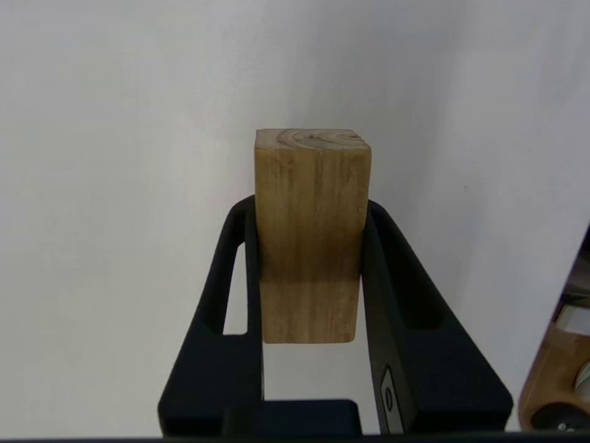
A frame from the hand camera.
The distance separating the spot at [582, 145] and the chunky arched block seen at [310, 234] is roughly 151 millimetres.
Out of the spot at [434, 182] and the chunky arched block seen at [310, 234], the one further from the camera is the spot at [434, 182].
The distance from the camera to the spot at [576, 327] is 1066 millimetres.
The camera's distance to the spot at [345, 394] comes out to 221 millimetres.
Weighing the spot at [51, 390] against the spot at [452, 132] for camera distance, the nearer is the spot at [452, 132].
